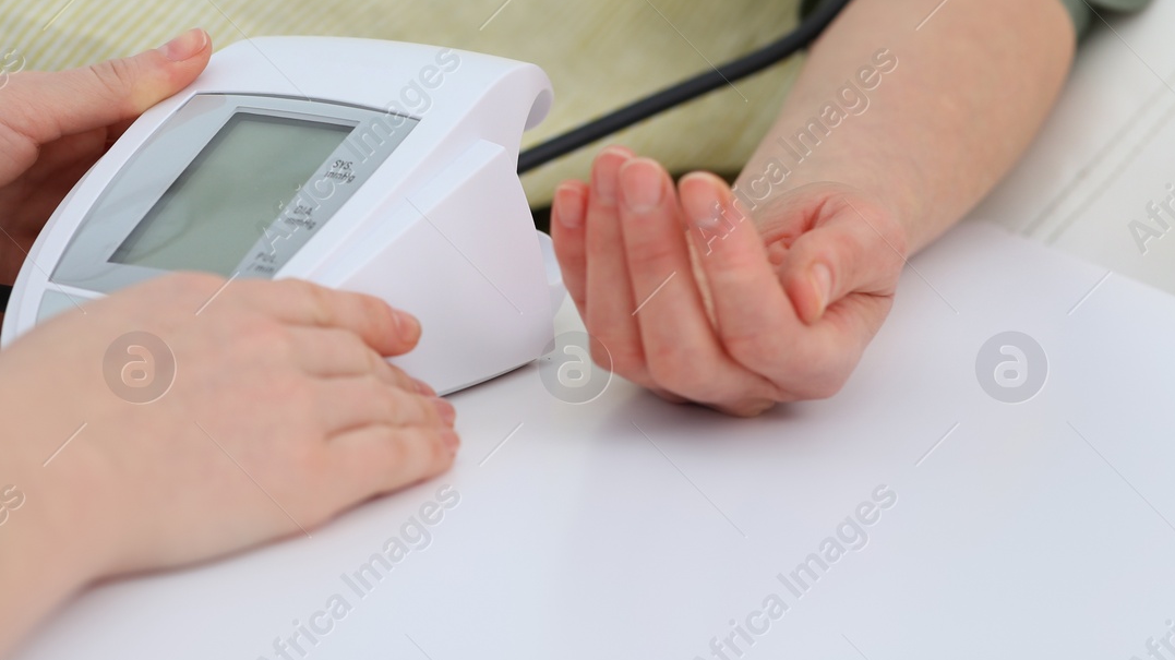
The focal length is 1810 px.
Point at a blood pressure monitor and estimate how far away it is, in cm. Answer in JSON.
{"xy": [325, 195], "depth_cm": 45.8}
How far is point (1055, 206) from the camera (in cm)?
58.9
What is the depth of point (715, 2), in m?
0.677
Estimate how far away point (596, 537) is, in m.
0.396
